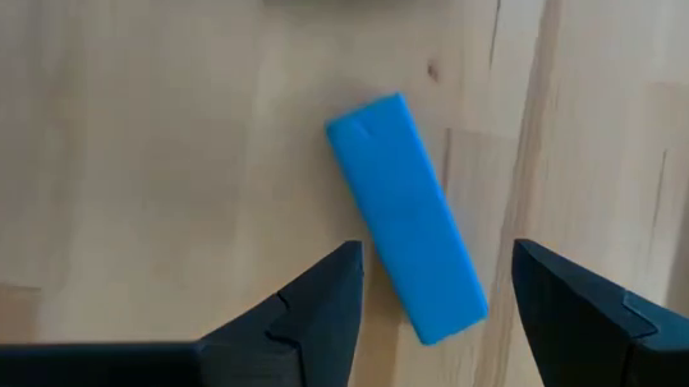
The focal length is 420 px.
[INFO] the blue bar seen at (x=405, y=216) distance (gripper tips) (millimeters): 20
